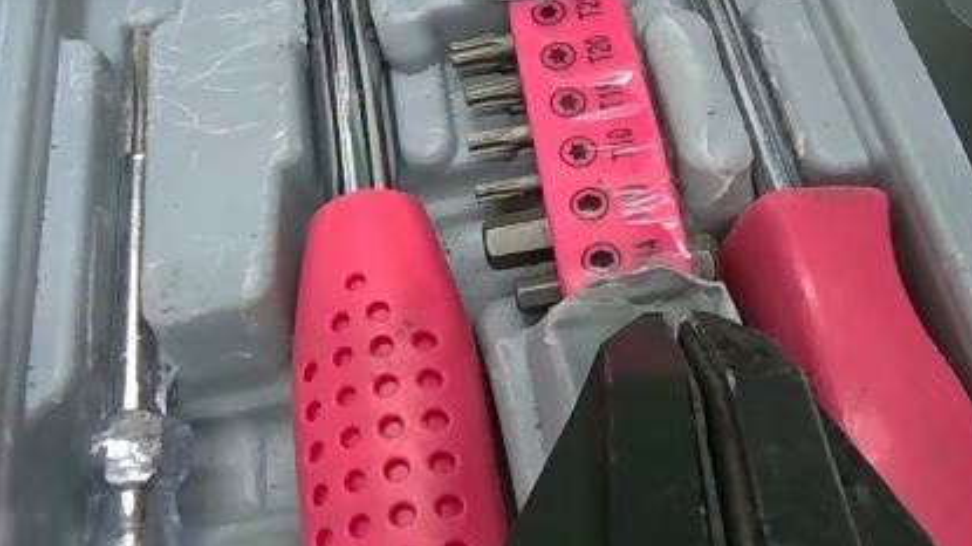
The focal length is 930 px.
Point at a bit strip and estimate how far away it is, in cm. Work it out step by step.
Position in the image: (589, 132)
Edges: (534, 149), (660, 122)
Size in pixels = sqrt((660 - 534)^2 + (149 - 122)^2) = 129 px
Actual size: about 1.6 cm
Depth = focal length * actual size / size in pixels = 930 * 1.6 / 129 = 11.5 cm
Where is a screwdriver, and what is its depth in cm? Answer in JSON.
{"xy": [874, 369], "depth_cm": 9.8}
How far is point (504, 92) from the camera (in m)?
0.124
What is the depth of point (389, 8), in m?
0.125
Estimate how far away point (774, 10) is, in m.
0.127
